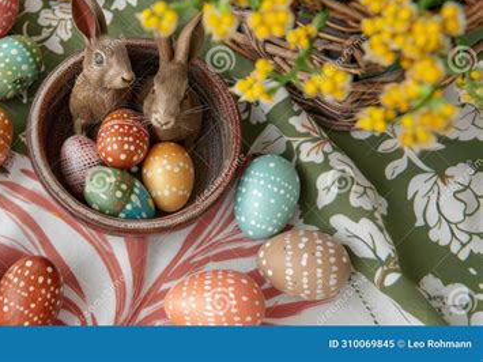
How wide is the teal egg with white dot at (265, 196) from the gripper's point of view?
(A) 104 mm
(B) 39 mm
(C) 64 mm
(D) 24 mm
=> B
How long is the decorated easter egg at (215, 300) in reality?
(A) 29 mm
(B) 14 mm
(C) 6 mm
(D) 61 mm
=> D
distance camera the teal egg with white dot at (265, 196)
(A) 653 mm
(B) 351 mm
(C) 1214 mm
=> A
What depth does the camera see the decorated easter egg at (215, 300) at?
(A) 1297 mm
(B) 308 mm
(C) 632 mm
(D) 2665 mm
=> C
